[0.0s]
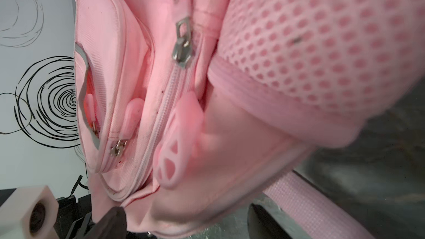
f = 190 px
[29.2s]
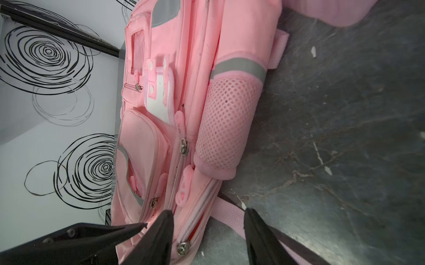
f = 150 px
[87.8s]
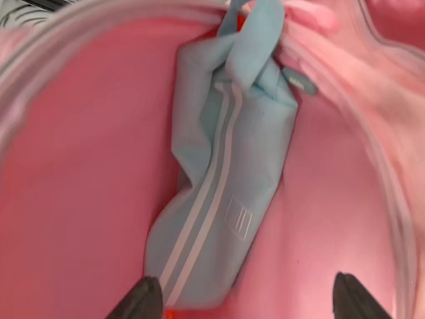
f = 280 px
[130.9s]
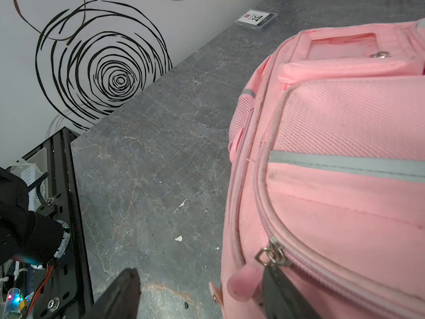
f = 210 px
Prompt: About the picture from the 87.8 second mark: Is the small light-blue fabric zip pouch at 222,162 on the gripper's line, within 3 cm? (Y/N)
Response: Y

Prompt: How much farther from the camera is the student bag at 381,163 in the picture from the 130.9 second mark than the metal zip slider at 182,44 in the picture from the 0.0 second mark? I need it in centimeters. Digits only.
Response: 3.3

